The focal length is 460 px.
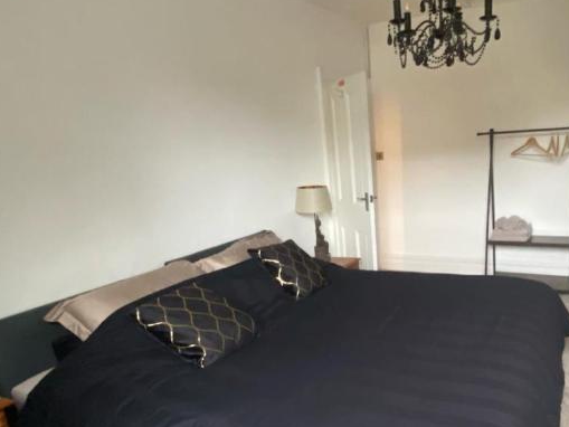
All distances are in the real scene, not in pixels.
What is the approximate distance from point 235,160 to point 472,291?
181cm

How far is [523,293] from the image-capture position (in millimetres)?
2314

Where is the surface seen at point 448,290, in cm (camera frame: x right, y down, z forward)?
(96, 45, 248)

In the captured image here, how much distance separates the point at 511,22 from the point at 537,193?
1535mm

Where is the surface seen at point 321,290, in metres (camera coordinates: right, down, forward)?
(0.24, 0.48, 2.75)

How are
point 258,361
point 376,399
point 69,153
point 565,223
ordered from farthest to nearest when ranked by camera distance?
point 565,223
point 69,153
point 258,361
point 376,399

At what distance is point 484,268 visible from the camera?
14.2ft

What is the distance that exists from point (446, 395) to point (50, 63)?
2.21 m

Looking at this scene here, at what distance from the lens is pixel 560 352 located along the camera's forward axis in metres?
1.97

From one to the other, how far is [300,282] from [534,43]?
3076mm

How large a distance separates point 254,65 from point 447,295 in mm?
2110

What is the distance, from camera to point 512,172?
4.11m

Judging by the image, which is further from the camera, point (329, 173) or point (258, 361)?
point (329, 173)

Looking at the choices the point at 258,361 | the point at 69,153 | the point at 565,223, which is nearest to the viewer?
the point at 258,361

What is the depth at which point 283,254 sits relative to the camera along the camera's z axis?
2826 mm

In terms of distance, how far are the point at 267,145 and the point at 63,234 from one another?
1593 mm

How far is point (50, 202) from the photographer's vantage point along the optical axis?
2.36m

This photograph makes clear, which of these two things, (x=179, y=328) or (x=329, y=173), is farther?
(x=329, y=173)

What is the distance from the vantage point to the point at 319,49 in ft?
13.4

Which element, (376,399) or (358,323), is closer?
(376,399)

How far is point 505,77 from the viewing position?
4033 mm

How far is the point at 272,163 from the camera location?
361cm

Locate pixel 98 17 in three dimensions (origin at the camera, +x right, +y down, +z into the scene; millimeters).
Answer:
(-834, -912, 2593)
